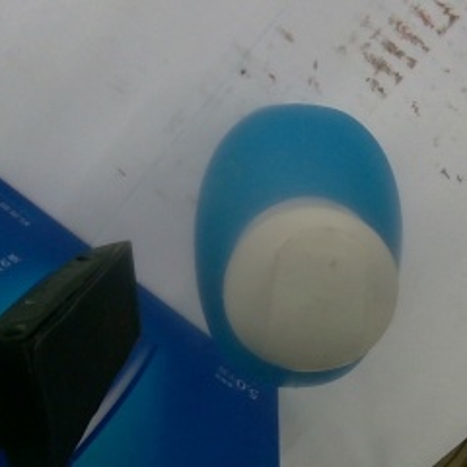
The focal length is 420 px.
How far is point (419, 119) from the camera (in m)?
0.26
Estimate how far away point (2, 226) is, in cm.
22.0
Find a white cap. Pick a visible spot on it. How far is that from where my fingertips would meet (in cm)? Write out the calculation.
Where the fingertips would meet: at (312, 258), depth ≈ 11.2 cm
White cap: at (310, 287), depth ≈ 7.0 cm
Forward = object depth − fingertip depth = 7.0 − 11.2 = -4.2 cm
Right of the fingertips ≈ -0.4 cm
Down from the fingertips ≈ 0.2 cm
Distance = √(forward² + right² + down²) = √((-4.2)² + (-0.4)² + 0.2²) = 4.2 cm
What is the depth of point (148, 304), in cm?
26.3
